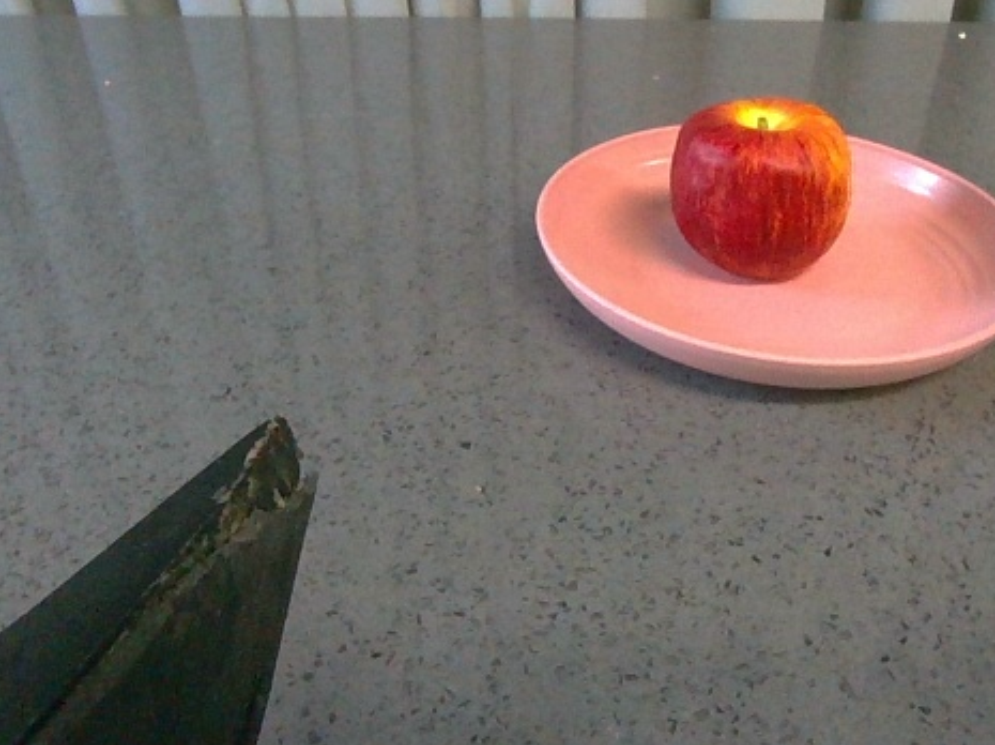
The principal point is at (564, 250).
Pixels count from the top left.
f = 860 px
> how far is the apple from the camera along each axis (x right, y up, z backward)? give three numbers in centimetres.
(7.1, 2.1, -31.0)
